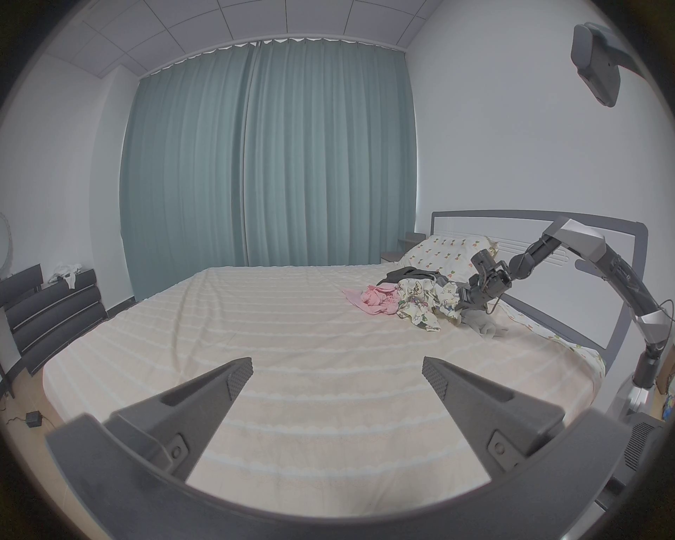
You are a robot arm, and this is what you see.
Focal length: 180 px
Q1. Is pixel column 374, row 244 nearer than 300 centimeters to the camera or not? Reply YES or NO.
A1. YES

Q2. how far is pixel column 286, row 200 from pixel column 451, row 344 in real life
(in centimetres) A rough figure will do.
A2. 158

Q3. Of pixel column 378, row 239 and pixel column 286, row 200, which one is farther from the camera?
A3. pixel column 378, row 239

Q4. Can you tell if pixel column 451, row 344 is more than 70 centimeters away from the camera? Reply YES or NO.
A4. NO

Q5. Which is the far one, pixel column 346, row 106 or pixel column 212, row 326?
A5. pixel column 346, row 106

Q6. So how far away from us is pixel column 444, row 121 in this picture in centimetres? A rough figure will do.
A6. 109

